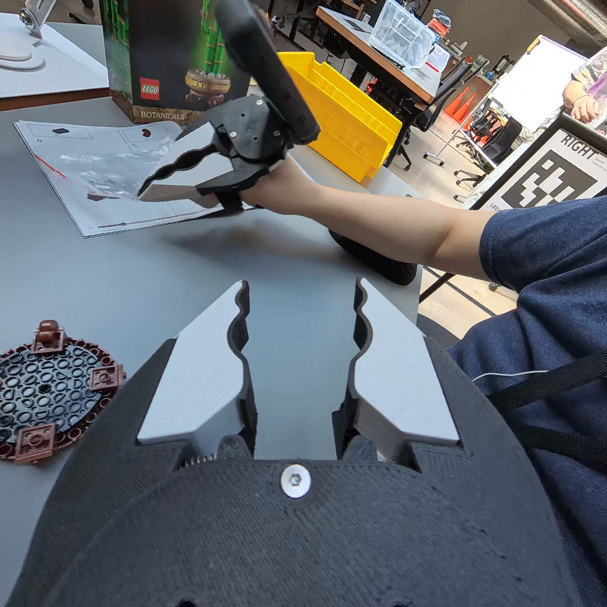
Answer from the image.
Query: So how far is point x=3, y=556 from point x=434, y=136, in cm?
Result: roughly 622.2cm
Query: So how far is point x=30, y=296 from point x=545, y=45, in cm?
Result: roughly 465.6cm
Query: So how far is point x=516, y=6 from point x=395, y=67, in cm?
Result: roughly 635.3cm
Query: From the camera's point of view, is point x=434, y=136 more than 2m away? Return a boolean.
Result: true
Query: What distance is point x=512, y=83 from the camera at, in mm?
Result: roughly 2964mm
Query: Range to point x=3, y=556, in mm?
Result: roughly 141mm
